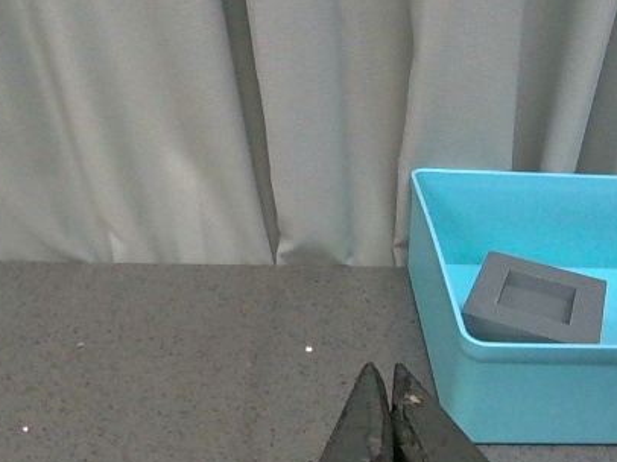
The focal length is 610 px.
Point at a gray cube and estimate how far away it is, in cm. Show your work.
Position in the image: (522, 301)
Edge pixels: (472, 291), (600, 323)
Span in the image = sqrt((600 - 472)^2 + (323 - 291)^2) = 132 px
Real span ≈ 8.7 cm
Depth = focal length * real span / span in the image = 610 * 8.7 / 132 = 40.2 cm
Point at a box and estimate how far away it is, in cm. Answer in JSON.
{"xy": [566, 412], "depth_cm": 39.9}
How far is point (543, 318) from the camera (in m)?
0.408
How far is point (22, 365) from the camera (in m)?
0.478
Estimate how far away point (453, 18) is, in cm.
46.7
